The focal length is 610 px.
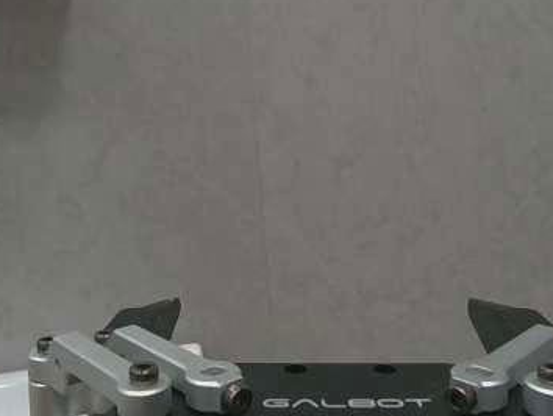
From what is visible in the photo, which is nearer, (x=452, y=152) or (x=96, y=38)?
(x=96, y=38)

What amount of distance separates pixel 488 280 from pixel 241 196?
32.2cm

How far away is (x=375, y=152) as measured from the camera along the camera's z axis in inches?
25.93

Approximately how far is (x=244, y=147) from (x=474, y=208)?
0.929 ft

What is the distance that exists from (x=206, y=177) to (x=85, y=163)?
11.9cm

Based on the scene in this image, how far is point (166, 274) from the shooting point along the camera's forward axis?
2.060ft

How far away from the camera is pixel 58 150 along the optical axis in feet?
1.90

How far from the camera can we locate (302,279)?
66.6 centimetres

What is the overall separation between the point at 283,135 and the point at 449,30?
220 millimetres

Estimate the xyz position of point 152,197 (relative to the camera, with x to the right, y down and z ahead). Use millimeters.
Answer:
(-124, -11, 609)

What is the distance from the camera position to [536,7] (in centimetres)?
67.3

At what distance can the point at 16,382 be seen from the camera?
0.60 m

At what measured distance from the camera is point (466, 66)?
2.185 feet

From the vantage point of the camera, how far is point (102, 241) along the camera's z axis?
0.61 meters

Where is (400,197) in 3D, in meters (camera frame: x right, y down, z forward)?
(0.139, -0.012, 0.676)

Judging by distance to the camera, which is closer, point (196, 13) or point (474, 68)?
point (196, 13)

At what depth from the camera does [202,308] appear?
25.39 inches

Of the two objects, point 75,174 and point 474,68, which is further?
point 474,68

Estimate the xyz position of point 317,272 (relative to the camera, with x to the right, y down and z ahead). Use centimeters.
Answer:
(4.5, 7.0, 67.0)

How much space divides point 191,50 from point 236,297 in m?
0.26

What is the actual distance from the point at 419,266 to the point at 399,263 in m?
0.03
